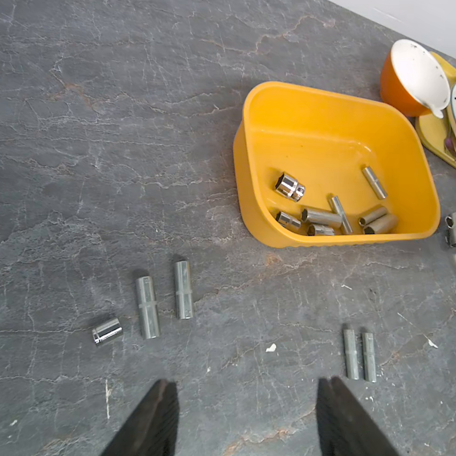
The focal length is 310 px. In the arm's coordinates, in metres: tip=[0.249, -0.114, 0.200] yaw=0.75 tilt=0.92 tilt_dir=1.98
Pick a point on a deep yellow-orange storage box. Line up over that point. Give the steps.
Deep yellow-orange storage box: pixel (310, 124)
Spot straight below the gripper: (151, 364)
Gap right in the image ≈ 0.163 m
Gap up in the image ≈ 0.254 m
Image right, in the arm's axes = (cos(yaw), sin(yaw)) = (cos(0.75), sin(0.75)) = (0.732, 0.682)
Image up, in the arm's axes = (-sin(yaw), cos(yaw)) = (-0.682, 0.732)
Move = gap right × image right + gap up × image up = 0.163 × (0.732, 0.682) + 0.254 × (-0.682, 0.732) = (-0.054, 0.297) m
New position = tip + move = (0.249, -0.114) + (-0.054, 0.297) = (0.195, 0.183) m
Length of the move = √((-0.054)² + 0.297²) = 0.302 m
Lined up before the move (within 0.02 m)? 0.302 ≥ 0.02, so no
